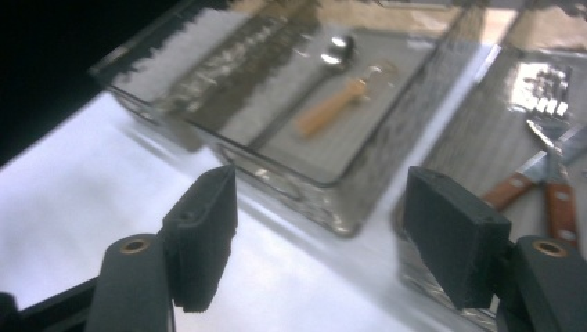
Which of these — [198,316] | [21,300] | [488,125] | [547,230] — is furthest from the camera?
[21,300]

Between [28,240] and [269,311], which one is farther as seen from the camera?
[28,240]

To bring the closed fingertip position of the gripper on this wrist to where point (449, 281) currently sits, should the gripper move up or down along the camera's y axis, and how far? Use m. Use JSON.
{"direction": "down", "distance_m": 0.023}

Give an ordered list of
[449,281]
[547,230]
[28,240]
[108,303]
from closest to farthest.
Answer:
[108,303] < [449,281] < [547,230] < [28,240]

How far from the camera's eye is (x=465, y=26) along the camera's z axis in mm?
245

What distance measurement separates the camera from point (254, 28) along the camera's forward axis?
33.2cm

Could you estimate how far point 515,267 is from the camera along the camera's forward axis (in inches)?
2.50

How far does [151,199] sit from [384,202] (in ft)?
0.755

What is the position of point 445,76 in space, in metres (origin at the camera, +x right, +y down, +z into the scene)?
(0.126, -0.075, 0.249)

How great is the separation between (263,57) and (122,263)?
10.31 inches

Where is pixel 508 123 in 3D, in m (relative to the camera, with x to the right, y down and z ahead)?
(0.175, -0.035, 0.242)

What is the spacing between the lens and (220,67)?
0.321 metres

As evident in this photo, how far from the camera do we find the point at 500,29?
1.028 ft

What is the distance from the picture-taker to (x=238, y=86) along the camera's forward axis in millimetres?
279

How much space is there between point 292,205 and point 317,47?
20.2 centimetres

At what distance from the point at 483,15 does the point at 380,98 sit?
0.383 feet

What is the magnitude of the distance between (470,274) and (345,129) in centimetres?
22.8

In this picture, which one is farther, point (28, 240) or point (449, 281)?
point (28, 240)

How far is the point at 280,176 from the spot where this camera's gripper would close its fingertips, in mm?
87

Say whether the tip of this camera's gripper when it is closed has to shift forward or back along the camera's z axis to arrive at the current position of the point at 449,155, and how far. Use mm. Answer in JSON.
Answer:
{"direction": "forward", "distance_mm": 83}

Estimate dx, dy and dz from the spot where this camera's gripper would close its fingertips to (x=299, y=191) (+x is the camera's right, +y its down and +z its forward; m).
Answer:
(-0.004, 0.010, 0.087)

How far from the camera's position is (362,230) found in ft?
0.743

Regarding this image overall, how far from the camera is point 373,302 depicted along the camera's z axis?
196 mm

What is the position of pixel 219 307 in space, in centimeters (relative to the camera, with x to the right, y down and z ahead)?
(-5.5, 10.5, 22.2)

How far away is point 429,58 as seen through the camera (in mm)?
207

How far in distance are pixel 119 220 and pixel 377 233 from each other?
253 mm

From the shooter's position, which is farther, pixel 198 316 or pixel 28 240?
pixel 28 240
